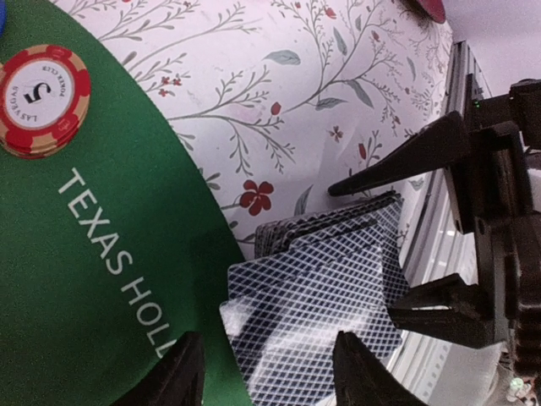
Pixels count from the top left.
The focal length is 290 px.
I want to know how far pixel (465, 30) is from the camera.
~0.391 meters

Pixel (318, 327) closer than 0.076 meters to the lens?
no

